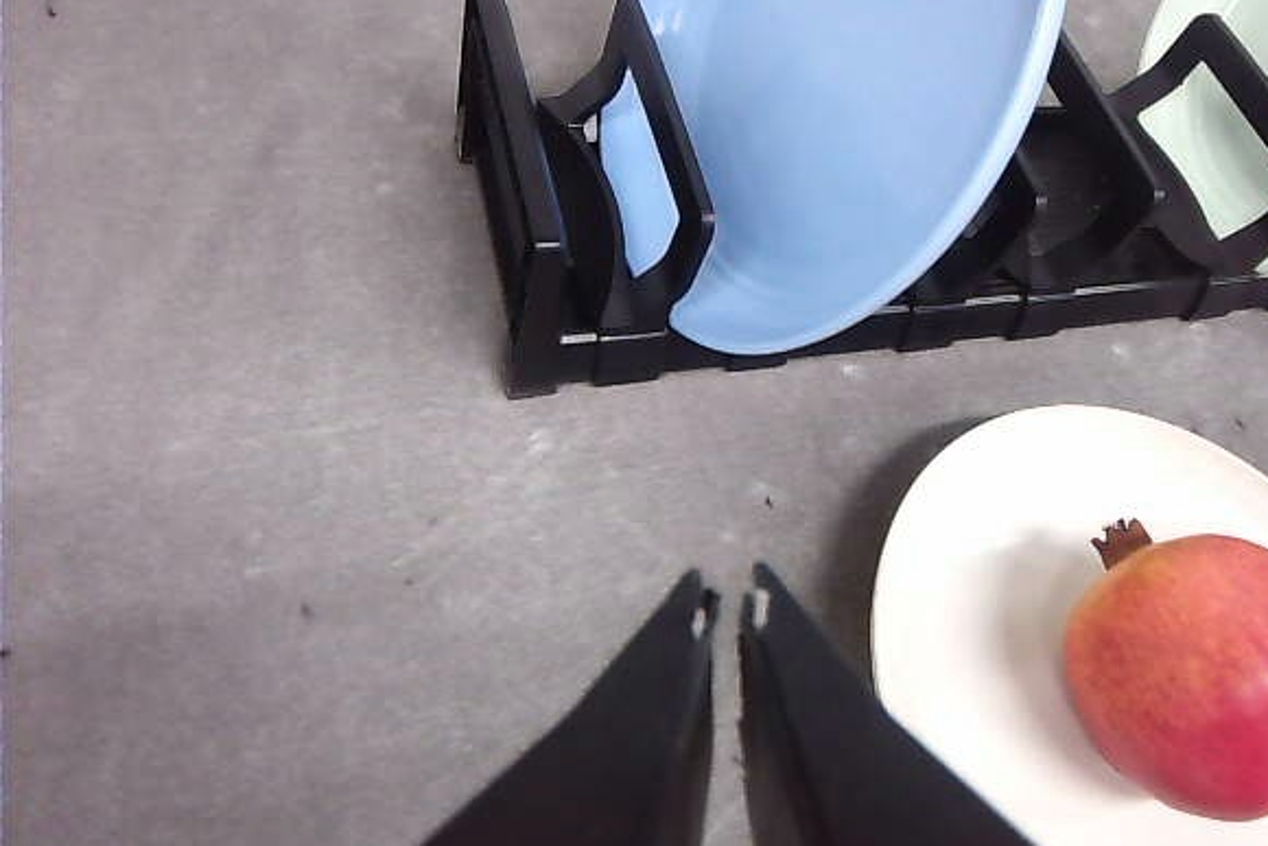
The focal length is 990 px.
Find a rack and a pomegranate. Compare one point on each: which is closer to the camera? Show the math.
Rack: at (1089, 232), depth ~ 40.6 cm
Pomegranate: at (1212, 663), depth ~ 26.5 cm
Comparison: 26.5 < 40.6
Answer: pomegranate
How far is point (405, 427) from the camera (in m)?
0.323
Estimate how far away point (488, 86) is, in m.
0.342
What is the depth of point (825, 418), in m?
0.370
